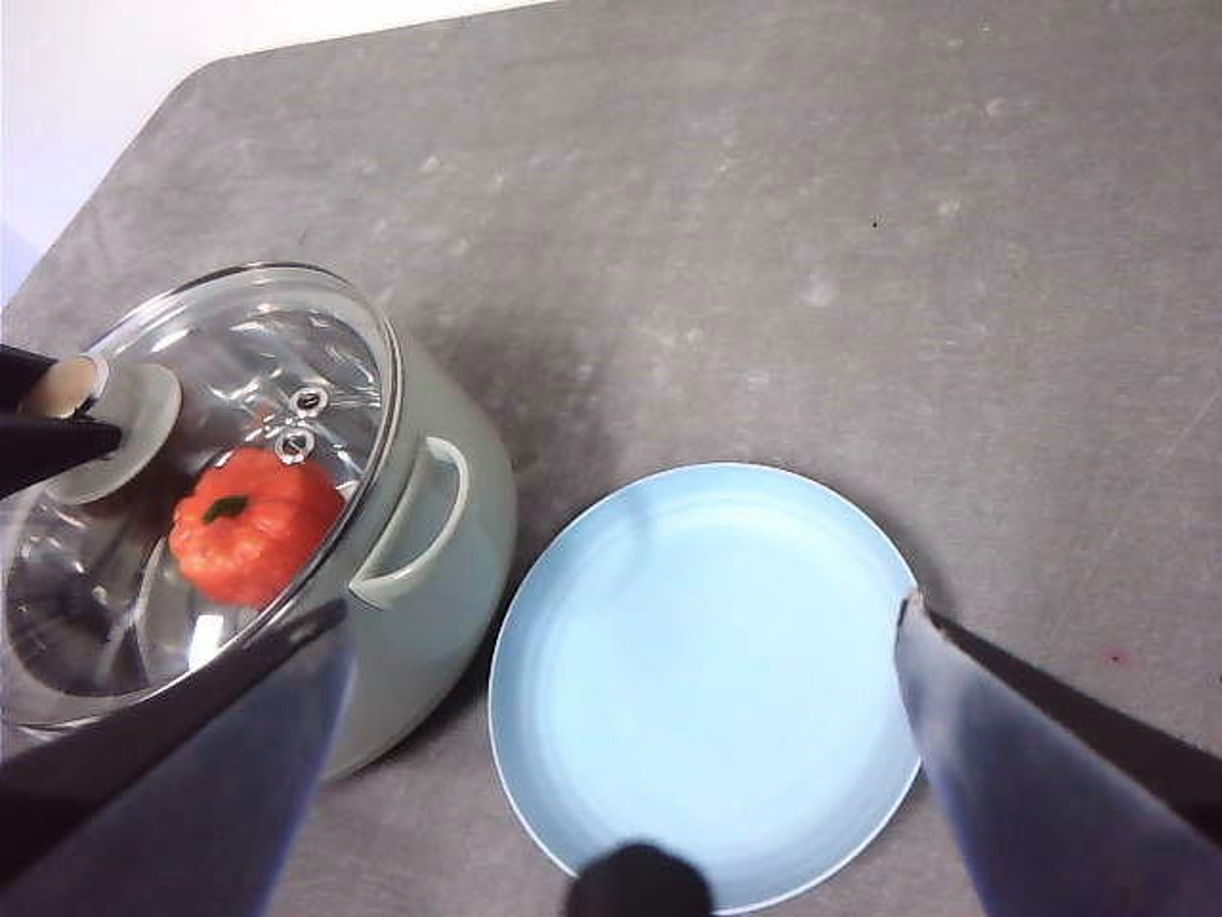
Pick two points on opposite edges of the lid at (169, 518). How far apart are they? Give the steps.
True size ≈ 23.0 cm
Edges: (45, 728), (318, 270)
Size in pixels = √((318 − 45)² + (728 − 270)²) = 533 px
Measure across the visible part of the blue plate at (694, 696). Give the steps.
True size ≈ 18.2 cm
Edges: (695, 467), (708, 877)
Size in pixels = √((708 − 695)² + (877 − 467)²) = 410 px
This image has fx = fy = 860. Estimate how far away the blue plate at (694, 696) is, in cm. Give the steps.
Depth = focal length × true size ÷ size in pixels = 860 × 18.2 ÷ 410 = 38.2 cm
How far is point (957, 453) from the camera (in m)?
0.410
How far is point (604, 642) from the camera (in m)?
0.420
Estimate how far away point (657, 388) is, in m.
0.495
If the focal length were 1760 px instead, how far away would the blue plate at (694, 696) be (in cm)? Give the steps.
Depth = focal length × true size ÷ size in pixels = 1760 × 18.2 ÷ 410 = 78.1 cm
